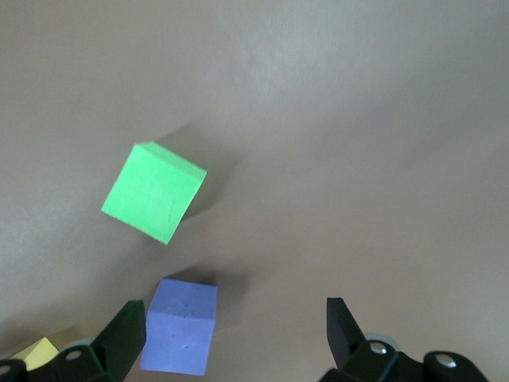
[request] Starting your eye at the cube at pixel (156, 186) in the image and moving it to the yellow block at pixel (41, 352), does your gaze move right or left?
A: right
B: left
[reply] B: left
[request] If your eyes travel down the frame, which of the yellow block at pixel (41, 352) or the cube at pixel (156, 186) is the final one they meet?
A: the cube
B: the yellow block
[reply] B: the yellow block
[request] To put the yellow block at pixel (41, 352) dead centre, is aiming the camera a bit more to the right the correct fix?
A: yes
B: no
[reply] B: no
